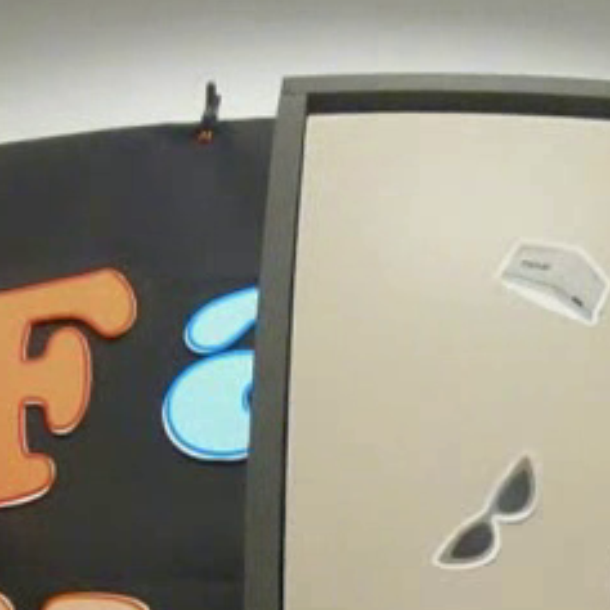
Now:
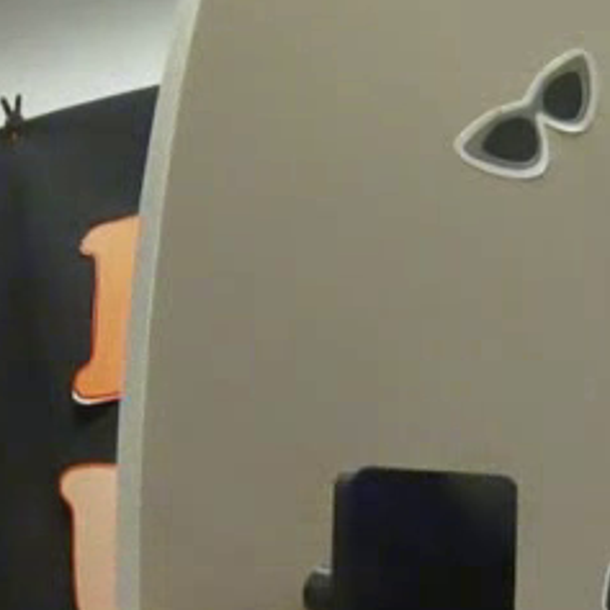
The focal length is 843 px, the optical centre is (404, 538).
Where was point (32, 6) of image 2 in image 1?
out of view
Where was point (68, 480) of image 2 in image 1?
out of view
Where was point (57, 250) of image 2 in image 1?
out of view
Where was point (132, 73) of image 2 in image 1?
out of view
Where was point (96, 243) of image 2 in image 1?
out of view
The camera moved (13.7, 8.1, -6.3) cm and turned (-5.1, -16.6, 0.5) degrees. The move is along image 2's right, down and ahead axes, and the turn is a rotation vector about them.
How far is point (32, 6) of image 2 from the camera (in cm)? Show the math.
Same point in image 1: out of view, so can't triangulate
Estimated depth ~ 149.0 cm
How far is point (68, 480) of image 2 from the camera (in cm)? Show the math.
Same point in image 1: out of view, so can't triangulate
Estimated depth ~ 98.2 cm
